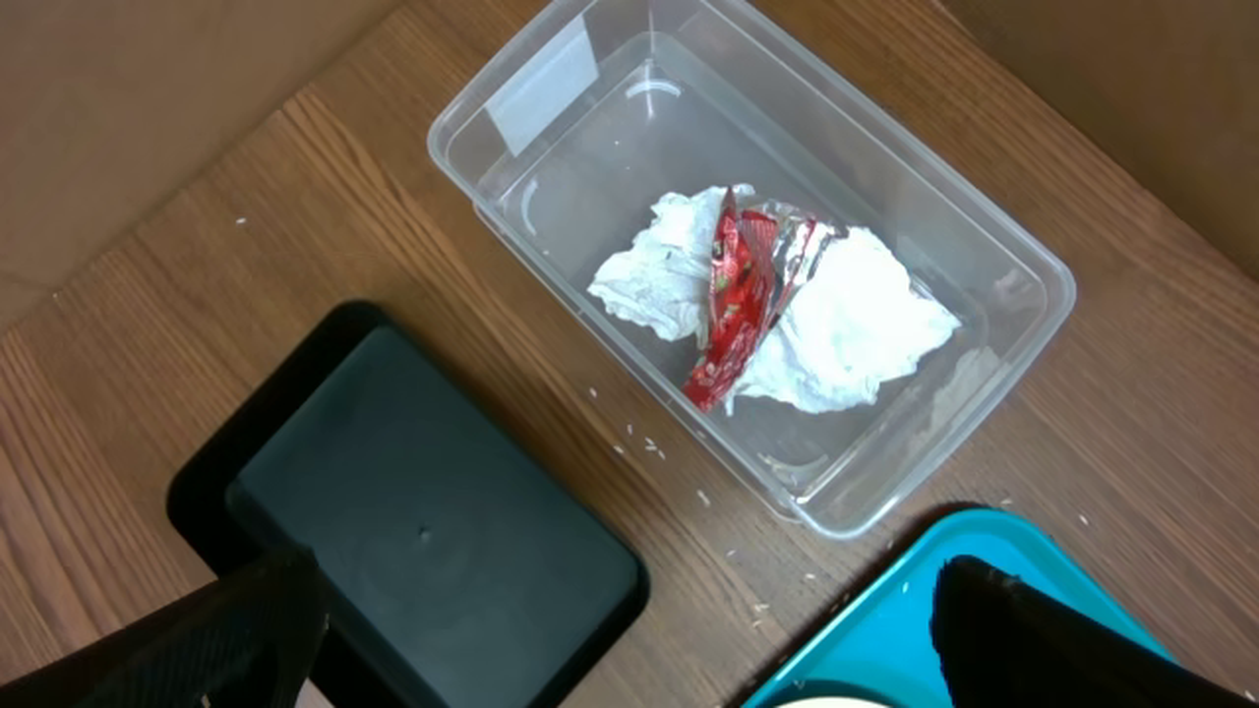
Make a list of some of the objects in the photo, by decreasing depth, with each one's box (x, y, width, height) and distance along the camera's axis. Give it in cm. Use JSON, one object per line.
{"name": "clear plastic container", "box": [429, 0, 645, 539], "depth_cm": 45.7}
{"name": "black plastic tray", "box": [167, 303, 482, 405], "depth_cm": 42.6}
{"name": "crumpled white tissue", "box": [588, 187, 372, 226], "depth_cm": 40.0}
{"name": "blue tray", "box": [746, 509, 424, 199], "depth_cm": 39.2}
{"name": "red candy wrapper", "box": [683, 191, 141, 222], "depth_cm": 36.9}

